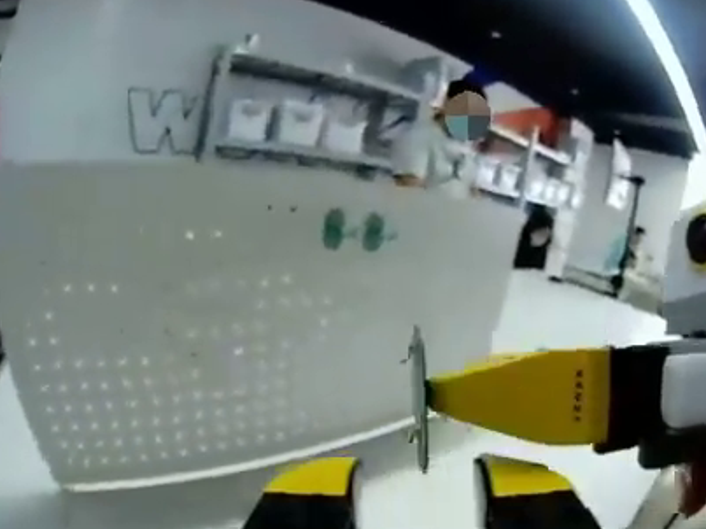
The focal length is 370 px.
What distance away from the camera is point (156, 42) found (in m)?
2.07

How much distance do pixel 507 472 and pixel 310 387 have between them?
1.289 feet

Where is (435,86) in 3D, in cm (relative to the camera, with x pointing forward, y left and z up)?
(269.6, -60.9, 143.2)

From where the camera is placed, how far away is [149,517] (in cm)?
31.1

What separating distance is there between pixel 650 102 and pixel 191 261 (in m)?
4.94

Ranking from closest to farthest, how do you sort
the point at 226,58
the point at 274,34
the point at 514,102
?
the point at 226,58, the point at 274,34, the point at 514,102

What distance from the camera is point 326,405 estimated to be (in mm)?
473

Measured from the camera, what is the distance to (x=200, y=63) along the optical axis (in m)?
2.30

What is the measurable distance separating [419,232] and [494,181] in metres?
3.27

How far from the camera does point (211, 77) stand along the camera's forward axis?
237.4 centimetres

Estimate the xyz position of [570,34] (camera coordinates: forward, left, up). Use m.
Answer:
(2.450, -1.826, 2.125)

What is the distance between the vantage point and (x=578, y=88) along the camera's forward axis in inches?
131.68

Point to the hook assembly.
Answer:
(419, 400)

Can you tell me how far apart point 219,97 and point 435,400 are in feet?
7.30

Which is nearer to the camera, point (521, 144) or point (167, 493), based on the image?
point (167, 493)

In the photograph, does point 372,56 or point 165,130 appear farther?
point 372,56

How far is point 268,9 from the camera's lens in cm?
238.5

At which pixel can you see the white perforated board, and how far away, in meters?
(233,328), 0.377 meters

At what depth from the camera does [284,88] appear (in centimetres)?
259.3
